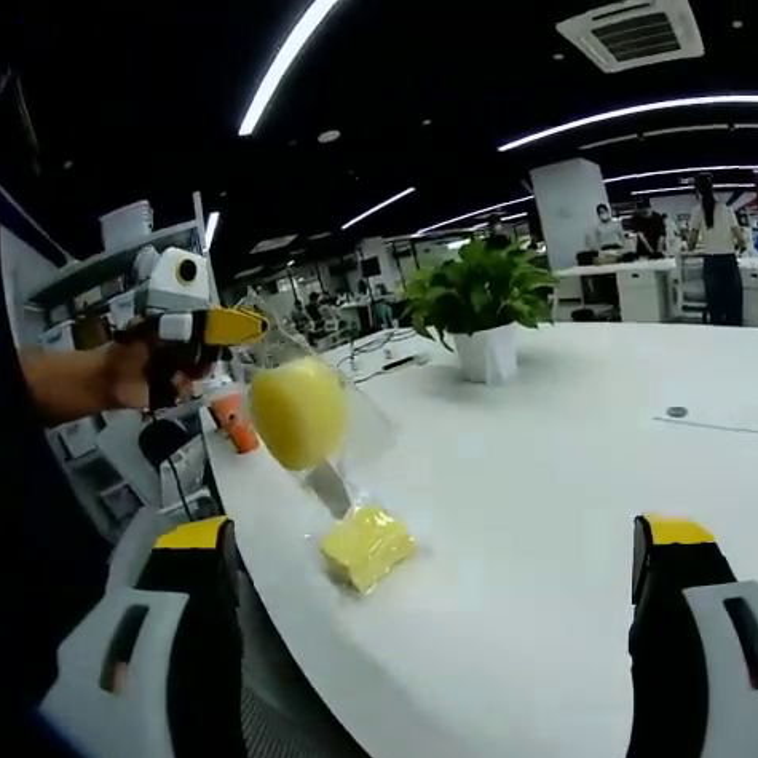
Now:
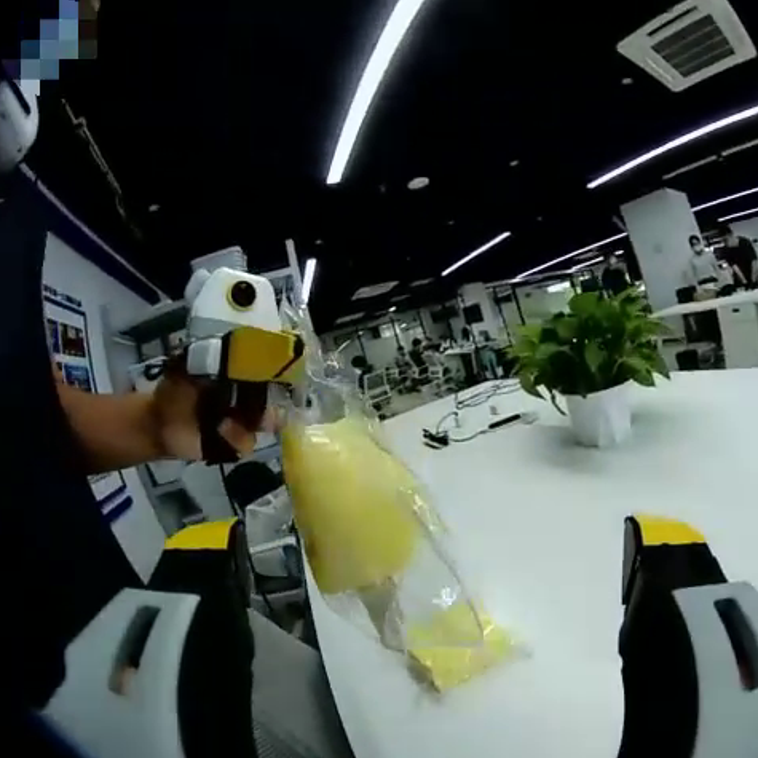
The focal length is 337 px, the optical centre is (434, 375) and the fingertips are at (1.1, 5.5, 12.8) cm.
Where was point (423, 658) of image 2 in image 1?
[341, 558]
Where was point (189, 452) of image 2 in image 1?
[136, 401]
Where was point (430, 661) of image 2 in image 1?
[347, 561]
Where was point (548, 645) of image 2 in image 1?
[447, 544]
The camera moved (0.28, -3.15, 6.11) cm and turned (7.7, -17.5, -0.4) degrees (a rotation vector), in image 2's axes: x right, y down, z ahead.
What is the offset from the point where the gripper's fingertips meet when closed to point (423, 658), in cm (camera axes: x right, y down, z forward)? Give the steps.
Match in image 1: (341, 558)
Lens distortion: too large to triangulate
Depth ≈ 23.3 cm
Right of the camera ≈ -1.0 cm
Down from the camera ≈ 26.5 cm
Offset = (right, down, depth) - fingertips = (-1.0, 26.5, 23.3) - (1.1, 5.5, 12.8) = (-2.1, 21.0, 10.5) cm
Would the fingertips close on that exact spot? no
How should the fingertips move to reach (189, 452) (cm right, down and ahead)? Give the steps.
Match in image 1: (136, 401)
Lens distortion: too large to triangulate
Depth ≈ 22.2 cm
Right of the camera ≈ -20.6 cm
Down from the camera ≈ 6.4 cm
Offset = (right, down, depth) - fingertips = (-20.6, 6.4, 22.2) - (1.1, 5.5, 12.8) = (-21.7, 0.9, 9.4) cm
Would the fingertips close on that exact spot? no
